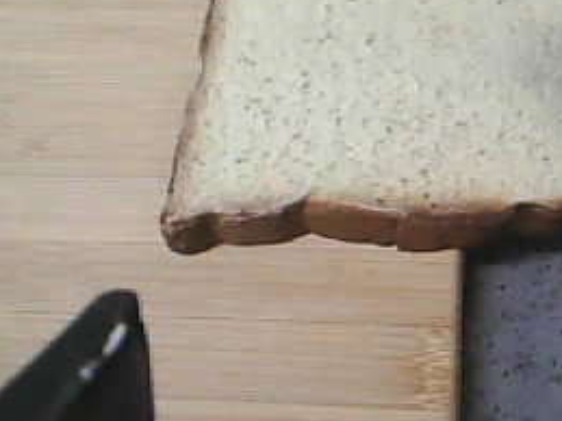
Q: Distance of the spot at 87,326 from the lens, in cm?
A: 10.7
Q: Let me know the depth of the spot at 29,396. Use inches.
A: 3.7
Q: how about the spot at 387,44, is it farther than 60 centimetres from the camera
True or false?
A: False
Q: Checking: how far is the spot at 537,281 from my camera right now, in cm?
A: 31.4
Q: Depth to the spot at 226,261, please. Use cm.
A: 31.6
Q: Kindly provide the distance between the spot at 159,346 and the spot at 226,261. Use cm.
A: 3.0
